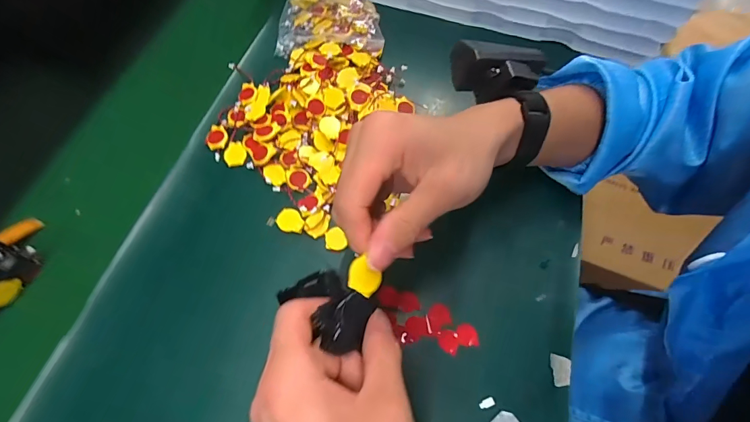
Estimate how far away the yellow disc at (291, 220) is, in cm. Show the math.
Edges: (274, 221), (304, 221)
Real size ≈ 2.5 cm
Size in pixels = 304 - 274 = 30 px
Focal length ≈ 380 px
Distance from the camera = focal length * real size / size in pixels = 380 * 2.5 / 30 = 31.7 cm
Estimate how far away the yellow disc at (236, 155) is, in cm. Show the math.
Edges: (235, 141), (235, 167)
Real size ≈ 2.3 cm
Size in pixels = 167 - 141 = 26 px
Distance from the camera = focal length * real size / size in pixels = 380 * 2.3 / 26 = 33.6 cm
